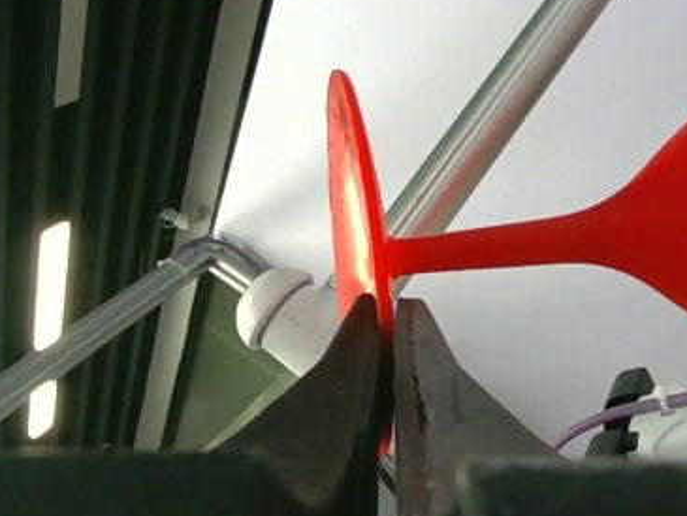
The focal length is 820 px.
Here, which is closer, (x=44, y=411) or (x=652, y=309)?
(x=652, y=309)

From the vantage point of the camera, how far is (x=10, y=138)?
90.32 inches

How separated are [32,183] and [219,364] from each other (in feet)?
4.918

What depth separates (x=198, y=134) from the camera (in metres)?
3.038

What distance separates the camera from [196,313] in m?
3.644

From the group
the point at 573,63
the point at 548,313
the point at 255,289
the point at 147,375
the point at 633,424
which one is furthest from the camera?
the point at 147,375

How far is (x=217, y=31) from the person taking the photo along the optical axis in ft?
9.063

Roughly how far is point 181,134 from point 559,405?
2273mm

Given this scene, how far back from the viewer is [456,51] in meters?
0.780

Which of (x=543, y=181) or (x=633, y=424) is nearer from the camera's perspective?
(x=633, y=424)

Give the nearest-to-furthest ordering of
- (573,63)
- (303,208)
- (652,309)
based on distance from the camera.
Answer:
(573,63) → (652,309) → (303,208)

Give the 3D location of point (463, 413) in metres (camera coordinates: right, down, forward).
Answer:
(0.013, 0.017, 0.090)

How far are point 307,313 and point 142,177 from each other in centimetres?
277.0

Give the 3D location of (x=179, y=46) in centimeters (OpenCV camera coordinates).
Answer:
(-52.6, -68.7, 263.7)

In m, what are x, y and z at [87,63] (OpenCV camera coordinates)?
(-0.729, -0.559, 2.348)

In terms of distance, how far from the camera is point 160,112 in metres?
2.767

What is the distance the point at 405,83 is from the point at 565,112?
17.5cm

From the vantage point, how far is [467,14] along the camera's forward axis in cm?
75.3

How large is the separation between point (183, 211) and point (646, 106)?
2697 millimetres

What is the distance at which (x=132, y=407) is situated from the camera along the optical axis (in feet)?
13.401

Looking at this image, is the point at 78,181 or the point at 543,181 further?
the point at 78,181

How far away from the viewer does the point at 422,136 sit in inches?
33.58

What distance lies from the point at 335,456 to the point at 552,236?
0.077m
